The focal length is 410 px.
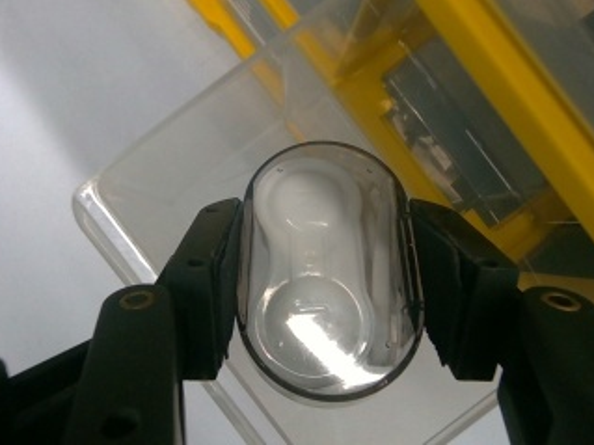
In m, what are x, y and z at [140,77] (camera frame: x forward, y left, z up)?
(0.304, 0.119, 0.110)

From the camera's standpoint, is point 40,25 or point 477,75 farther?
point 40,25

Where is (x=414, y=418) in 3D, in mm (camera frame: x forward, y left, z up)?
(309, -89, -149)

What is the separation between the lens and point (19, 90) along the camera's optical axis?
11.62 inches

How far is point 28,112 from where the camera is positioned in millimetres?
295

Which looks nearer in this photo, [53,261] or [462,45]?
[462,45]

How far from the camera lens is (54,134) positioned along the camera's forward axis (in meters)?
0.30

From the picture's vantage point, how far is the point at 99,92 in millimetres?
301

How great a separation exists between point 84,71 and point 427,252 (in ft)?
1.02

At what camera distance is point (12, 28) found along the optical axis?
0.30 meters

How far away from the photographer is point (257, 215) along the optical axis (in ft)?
0.27

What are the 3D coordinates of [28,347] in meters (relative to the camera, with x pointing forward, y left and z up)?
(0.287, 0.193, -0.090)

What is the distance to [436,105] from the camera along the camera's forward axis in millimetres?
198

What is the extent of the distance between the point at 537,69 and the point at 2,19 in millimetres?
360

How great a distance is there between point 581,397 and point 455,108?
174 millimetres

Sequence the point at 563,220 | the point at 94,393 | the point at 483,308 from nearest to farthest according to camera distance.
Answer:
the point at 94,393
the point at 483,308
the point at 563,220

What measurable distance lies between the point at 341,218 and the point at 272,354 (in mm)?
29

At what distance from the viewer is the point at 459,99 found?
19.8 cm

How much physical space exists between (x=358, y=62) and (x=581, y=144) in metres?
0.12

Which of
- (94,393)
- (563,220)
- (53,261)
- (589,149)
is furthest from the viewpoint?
(53,261)

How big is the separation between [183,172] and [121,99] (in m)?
0.07

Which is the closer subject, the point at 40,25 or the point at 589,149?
the point at 589,149

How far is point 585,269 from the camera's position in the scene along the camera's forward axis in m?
0.14
